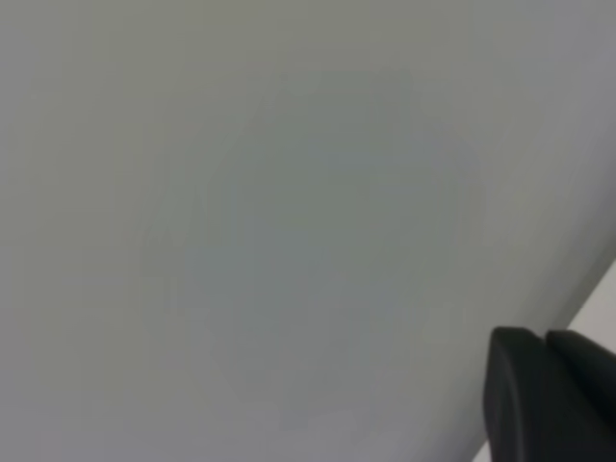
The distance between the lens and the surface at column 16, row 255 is 505 millimetres.
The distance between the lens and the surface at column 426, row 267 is 657 millimetres.
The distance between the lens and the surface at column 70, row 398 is 571 millimetres.
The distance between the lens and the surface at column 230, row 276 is 578 millimetres.
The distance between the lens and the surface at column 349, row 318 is 646 millimetres.
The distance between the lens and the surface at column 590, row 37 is 617 millimetres.
